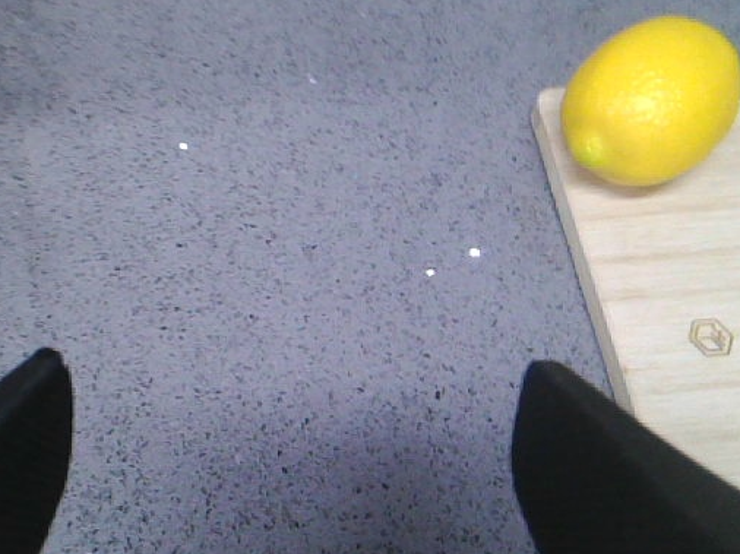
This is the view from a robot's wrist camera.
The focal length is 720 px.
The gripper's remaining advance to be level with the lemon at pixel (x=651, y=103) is 192 millimetres.
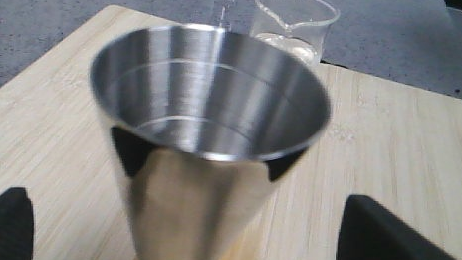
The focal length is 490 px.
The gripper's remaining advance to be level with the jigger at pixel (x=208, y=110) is 16 millimetres.
